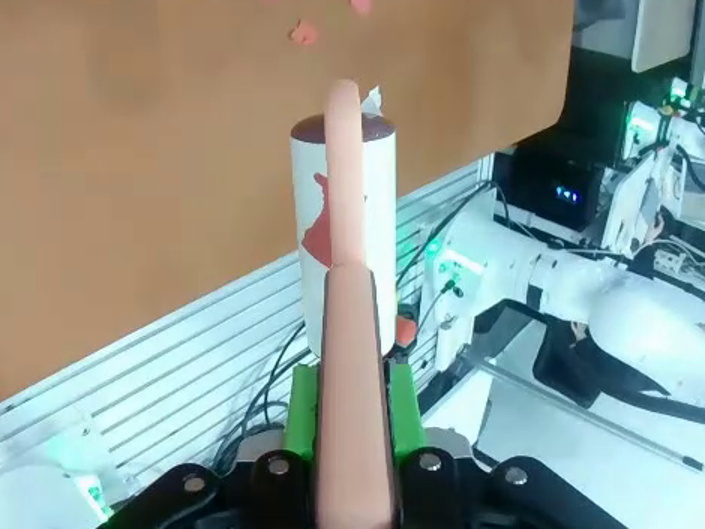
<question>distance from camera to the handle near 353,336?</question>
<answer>14.6 centimeters.</answer>
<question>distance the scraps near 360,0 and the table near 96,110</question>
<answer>26.7 centimeters.</answer>
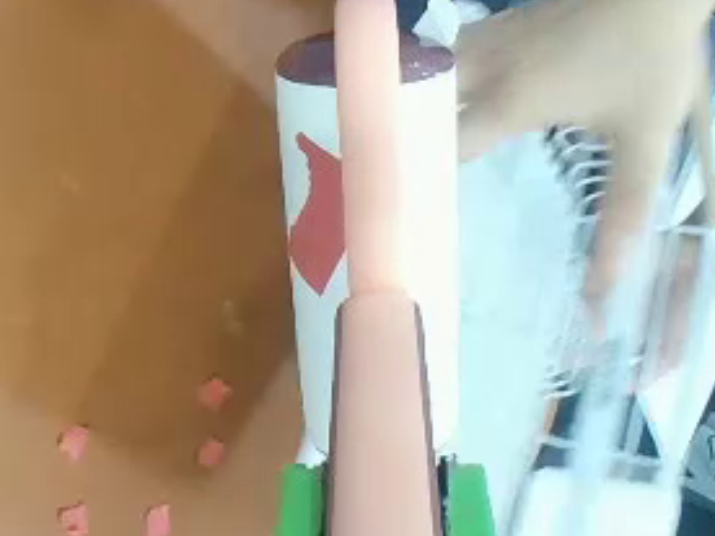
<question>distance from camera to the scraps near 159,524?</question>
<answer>63.4 centimeters.</answer>
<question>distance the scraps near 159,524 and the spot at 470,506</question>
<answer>53.4 centimeters.</answer>
